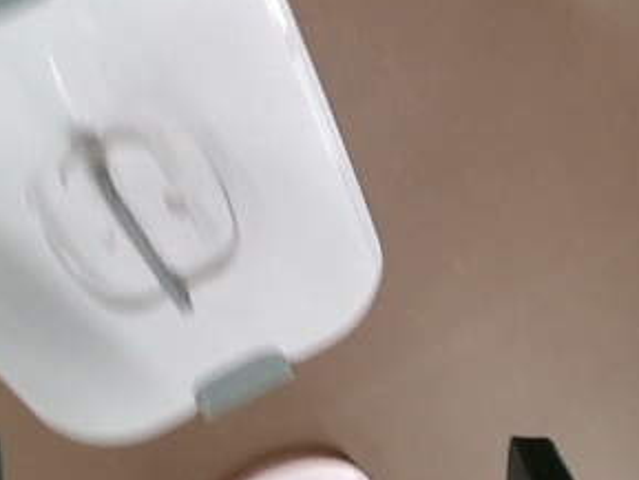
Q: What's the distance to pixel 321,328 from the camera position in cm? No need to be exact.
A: 56 cm.
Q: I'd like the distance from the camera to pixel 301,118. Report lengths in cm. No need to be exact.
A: 46 cm.
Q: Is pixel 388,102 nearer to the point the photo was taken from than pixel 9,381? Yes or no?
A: No.
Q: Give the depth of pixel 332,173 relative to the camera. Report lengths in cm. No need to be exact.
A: 49 cm.
